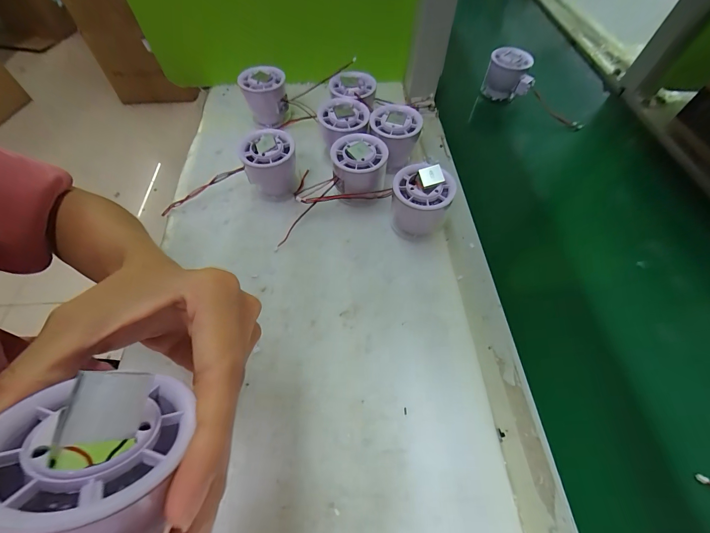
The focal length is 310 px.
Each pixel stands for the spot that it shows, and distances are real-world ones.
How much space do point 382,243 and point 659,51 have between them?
20.20 inches

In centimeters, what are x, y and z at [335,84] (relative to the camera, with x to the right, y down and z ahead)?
(-2.5, -22.7, 39.3)

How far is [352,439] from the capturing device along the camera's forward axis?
0.757 ft

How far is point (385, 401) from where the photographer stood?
0.244 metres

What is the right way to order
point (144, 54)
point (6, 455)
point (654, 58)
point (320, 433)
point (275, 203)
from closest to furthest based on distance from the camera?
point (6, 455), point (320, 433), point (275, 203), point (654, 58), point (144, 54)

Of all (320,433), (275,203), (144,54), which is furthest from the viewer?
(144,54)

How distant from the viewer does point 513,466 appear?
22.8cm

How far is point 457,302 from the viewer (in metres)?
0.293

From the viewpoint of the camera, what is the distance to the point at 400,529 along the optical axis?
0.203 meters

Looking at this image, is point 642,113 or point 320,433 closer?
point 320,433

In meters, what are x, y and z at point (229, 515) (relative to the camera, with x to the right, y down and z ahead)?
(-0.081, 0.160, 0.202)

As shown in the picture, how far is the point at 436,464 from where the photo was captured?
0.725 feet

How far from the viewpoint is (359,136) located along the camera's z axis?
33.5cm

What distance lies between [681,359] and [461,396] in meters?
0.228

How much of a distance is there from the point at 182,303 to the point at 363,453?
0.168m

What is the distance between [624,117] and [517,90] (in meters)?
0.169

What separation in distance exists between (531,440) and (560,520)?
48 mm

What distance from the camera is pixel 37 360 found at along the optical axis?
0.370 feet

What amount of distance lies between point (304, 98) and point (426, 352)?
0.335 m

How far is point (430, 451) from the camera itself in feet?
0.739

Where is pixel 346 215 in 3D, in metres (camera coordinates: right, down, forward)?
(-0.010, -0.055, 0.345)

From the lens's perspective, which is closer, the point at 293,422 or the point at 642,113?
the point at 293,422

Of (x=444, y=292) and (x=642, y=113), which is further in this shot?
(x=642, y=113)
